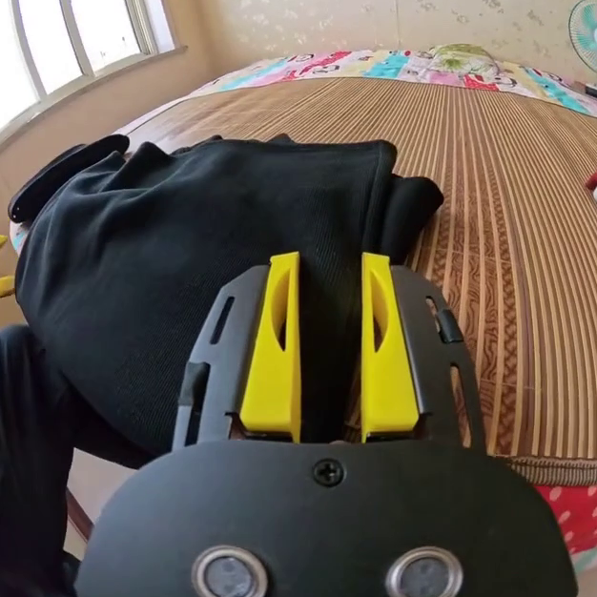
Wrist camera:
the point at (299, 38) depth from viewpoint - 43.1 inches
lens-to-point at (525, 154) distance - 9.9 inches
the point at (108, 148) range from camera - 20.6 inches
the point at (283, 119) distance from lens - 17.6 inches
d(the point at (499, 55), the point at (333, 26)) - 36.2 inches
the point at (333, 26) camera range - 38.1 inches
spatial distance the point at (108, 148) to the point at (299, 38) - 53.9 inches
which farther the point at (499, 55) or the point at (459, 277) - the point at (499, 55)
